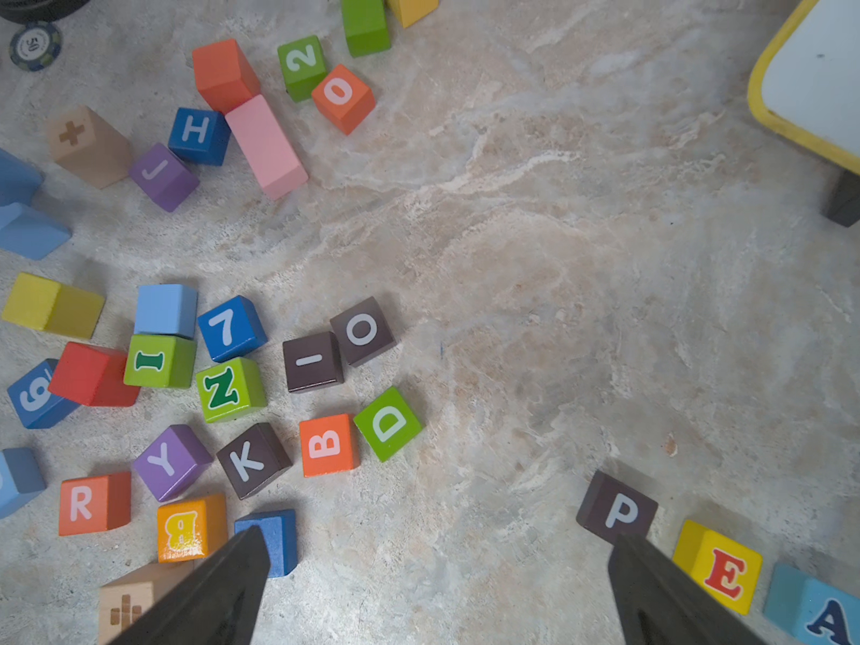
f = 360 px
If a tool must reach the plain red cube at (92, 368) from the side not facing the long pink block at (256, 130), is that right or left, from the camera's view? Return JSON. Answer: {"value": "left"}
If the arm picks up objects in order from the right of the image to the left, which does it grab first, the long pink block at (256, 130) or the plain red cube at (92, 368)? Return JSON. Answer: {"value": "the long pink block"}
